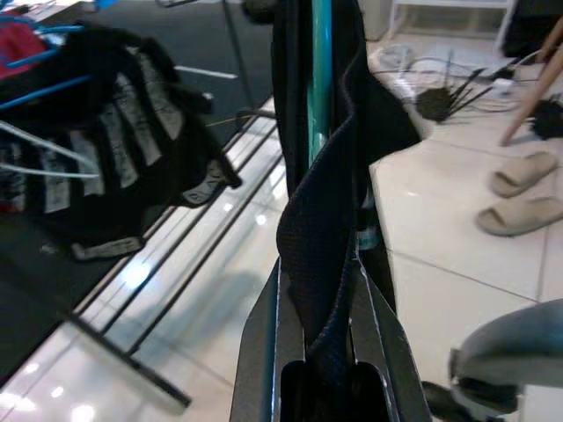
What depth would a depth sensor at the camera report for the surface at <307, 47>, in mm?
Its depth is about 112 millimetres.
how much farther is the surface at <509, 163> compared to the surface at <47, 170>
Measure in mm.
The surface at <509, 163> is farther by 583 millimetres.
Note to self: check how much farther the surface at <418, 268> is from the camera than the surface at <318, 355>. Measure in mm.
Around 901 millimetres deeper.
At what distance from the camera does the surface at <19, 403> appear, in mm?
Its depth is about 928 millimetres.
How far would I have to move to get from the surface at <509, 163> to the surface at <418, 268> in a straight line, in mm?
Straight line: 496 millimetres.
